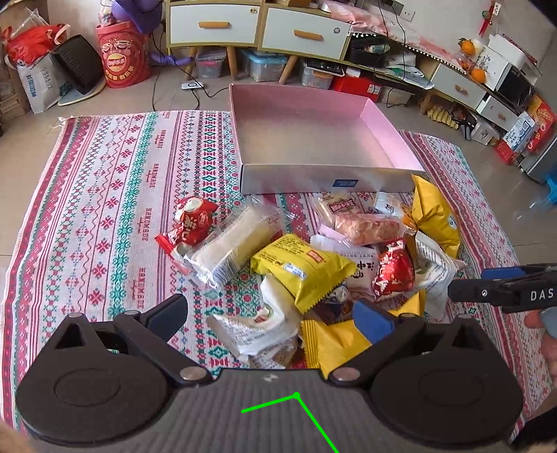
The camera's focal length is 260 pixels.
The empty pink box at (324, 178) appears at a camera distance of 28.8 cm.
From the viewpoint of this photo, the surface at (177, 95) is 93.5 cm away.
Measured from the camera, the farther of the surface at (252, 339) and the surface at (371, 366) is the surface at (252, 339).
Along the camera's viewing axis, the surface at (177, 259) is 23.2 cm out.
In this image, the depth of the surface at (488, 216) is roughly 37.0 cm.
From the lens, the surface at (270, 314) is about 19.8 cm away.
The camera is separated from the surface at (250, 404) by 4.7 cm.
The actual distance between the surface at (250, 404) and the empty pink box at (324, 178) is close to 27.1 cm.
